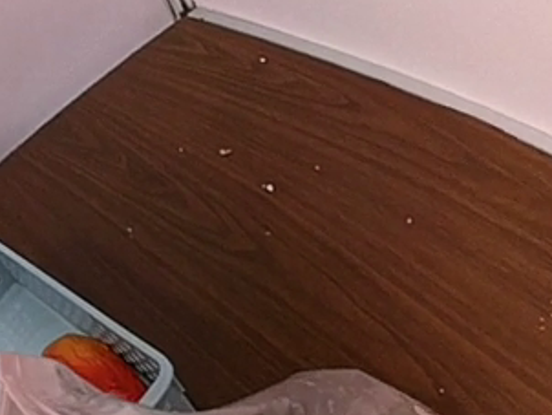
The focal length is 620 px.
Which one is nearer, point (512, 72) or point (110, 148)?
point (512, 72)

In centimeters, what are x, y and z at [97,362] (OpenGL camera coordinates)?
(-13.2, -11.4, -43.6)

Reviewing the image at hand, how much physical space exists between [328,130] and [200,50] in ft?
0.841

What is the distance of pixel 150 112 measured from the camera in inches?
28.14

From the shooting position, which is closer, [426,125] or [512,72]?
[512,72]

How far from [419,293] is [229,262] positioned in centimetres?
16.6

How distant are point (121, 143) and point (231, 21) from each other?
0.787 feet

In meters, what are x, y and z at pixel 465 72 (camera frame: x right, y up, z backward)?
(0.182, 0.133, -0.575)

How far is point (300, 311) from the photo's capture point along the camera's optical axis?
477 mm

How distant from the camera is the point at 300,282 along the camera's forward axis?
49.5 cm

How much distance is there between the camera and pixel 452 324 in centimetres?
43.5

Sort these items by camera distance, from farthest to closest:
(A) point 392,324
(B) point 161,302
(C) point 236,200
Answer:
(C) point 236,200, (B) point 161,302, (A) point 392,324

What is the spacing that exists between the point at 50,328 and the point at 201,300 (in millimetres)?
148

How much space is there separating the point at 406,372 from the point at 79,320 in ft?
0.847

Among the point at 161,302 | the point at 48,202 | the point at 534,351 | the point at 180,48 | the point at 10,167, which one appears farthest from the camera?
the point at 180,48

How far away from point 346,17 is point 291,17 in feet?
0.318

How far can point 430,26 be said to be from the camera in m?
0.570

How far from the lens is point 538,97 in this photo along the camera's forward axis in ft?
1.713

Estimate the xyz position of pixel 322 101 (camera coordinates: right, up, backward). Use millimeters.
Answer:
(49, 111, -641)

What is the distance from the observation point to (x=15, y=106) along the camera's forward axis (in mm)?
781

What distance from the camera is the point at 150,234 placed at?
577 mm

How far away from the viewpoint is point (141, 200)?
61.6cm
